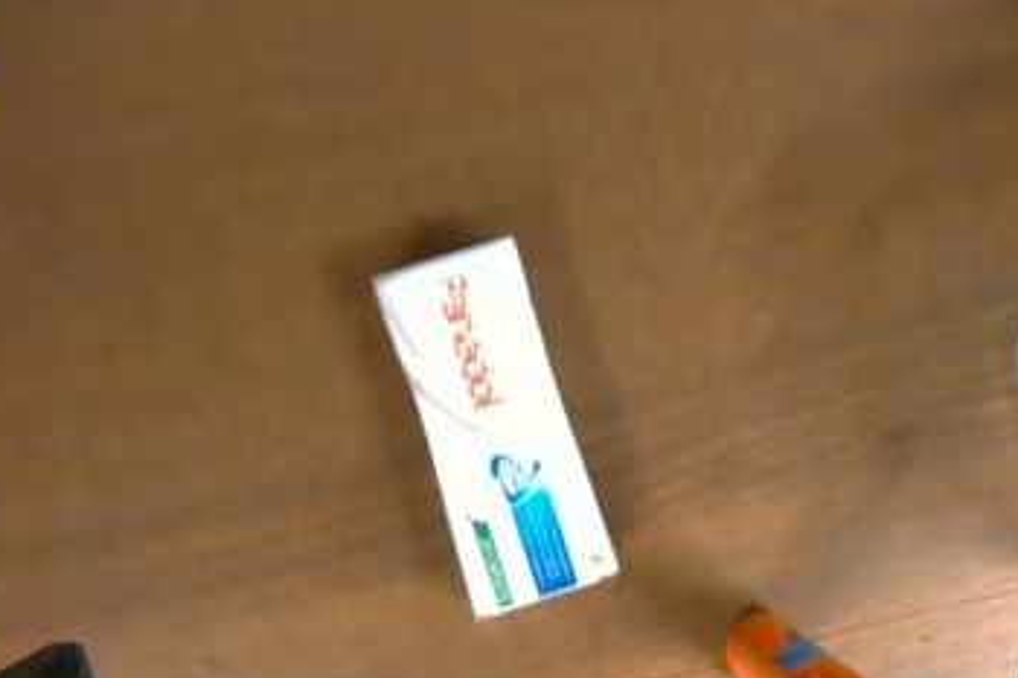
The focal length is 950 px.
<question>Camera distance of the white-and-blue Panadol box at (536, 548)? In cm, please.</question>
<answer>about 31.6 centimetres</answer>
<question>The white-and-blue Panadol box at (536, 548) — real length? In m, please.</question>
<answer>about 0.119 metres</answer>
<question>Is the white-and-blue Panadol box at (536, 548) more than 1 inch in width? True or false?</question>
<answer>true</answer>
